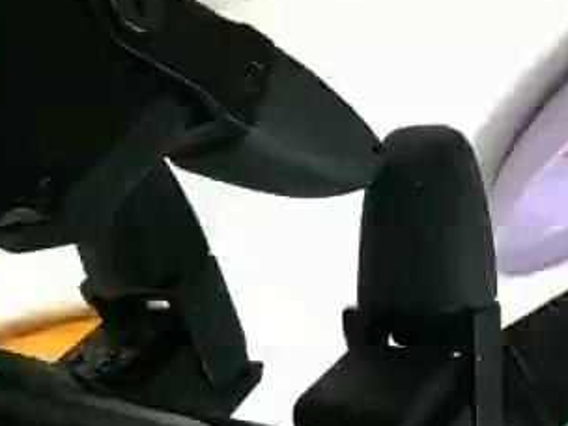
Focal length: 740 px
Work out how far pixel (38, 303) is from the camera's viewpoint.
23.0 centimetres
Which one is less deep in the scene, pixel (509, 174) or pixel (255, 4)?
Pixel (255, 4)
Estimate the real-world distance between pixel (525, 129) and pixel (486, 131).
2.4 centimetres
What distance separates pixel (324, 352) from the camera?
38.5 centimetres
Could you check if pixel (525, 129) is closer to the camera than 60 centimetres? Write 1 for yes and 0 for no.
1
